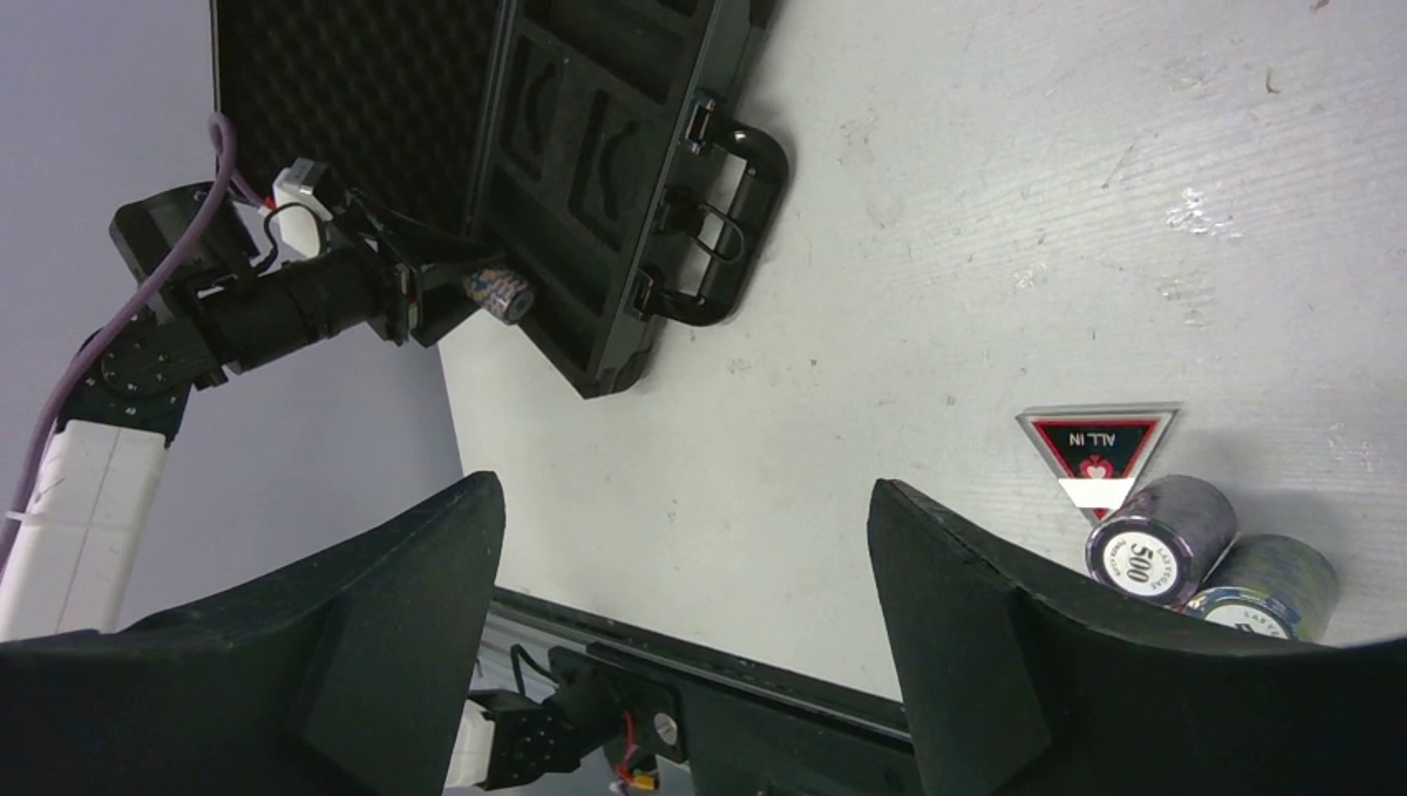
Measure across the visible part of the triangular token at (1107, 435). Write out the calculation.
Physical span ~ 5.4 cm
Edges: (1054, 471), (1153, 405)
Span in the image = sqrt((1153 - 1054)**2 + (471 - 405)**2) = 119 px
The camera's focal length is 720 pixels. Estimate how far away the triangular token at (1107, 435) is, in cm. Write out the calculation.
Distance = focal length * physical span / span in the image = 720 * 5.4 / 119 = 32.7 cm
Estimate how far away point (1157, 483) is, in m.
0.318
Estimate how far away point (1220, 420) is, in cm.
31.1
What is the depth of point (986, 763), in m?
0.090
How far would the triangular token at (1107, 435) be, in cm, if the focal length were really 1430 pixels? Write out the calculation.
Distance = focal length * physical span / span in the image = 1430 * 5.4 / 119 = 64.9 cm
